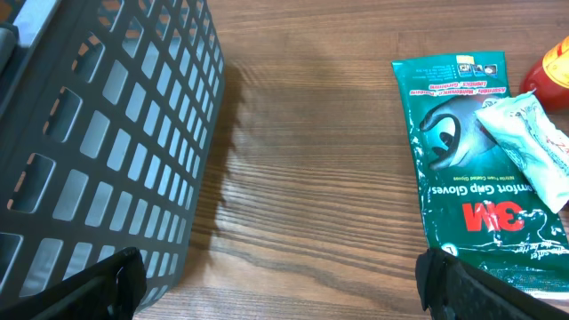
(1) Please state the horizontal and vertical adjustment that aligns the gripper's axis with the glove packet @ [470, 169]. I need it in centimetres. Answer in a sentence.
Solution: Move 20.9 centimeters right and 7.8 centimeters down.
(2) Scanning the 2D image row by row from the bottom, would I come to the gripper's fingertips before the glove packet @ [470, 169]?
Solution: Yes.
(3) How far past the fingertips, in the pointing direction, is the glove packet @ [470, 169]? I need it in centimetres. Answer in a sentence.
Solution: That'd be 21.5 centimeters.
